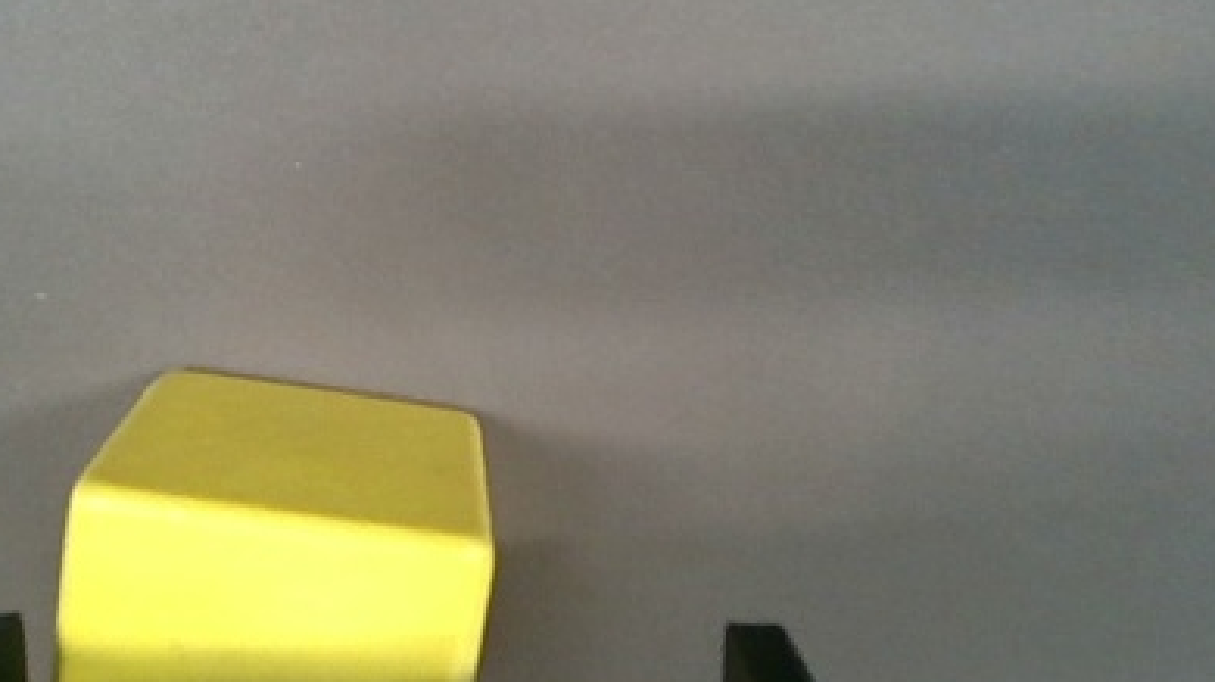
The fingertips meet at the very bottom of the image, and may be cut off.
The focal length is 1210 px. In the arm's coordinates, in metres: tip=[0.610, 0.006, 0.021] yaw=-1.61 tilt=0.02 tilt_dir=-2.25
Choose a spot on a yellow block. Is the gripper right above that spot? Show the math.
Yellow block: at (278, 661)
Going straight down, the gripper lands at: (386, 655)
Offset right in the picture ≈ -0.012 m
Offset up in the picture ≈ 0.009 m
Picture right, in the arm's axes = (cos(yaw), sin(yaw)) = (cos(-1.61), sin(-1.61)) = (-0.039, -0.999)
Picture up, in the arm's axes = (-sin(yaw), cos(yaw)) = (0.999, -0.039)
Move = offset right · picture right + offset up · picture up = -0.012 · (-0.039, -0.999) + 0.009 · (0.999, -0.039) = (0.009, 0.012) m
New position = tip + move = (0.610, 0.006) + (0.009, 0.012) = (0.619, 0.018) m
Length of the move = √(0.009² + 0.012²) = 0.015 m
Lined up (within 0.02 m)? 0.015 < 0.02, so yes
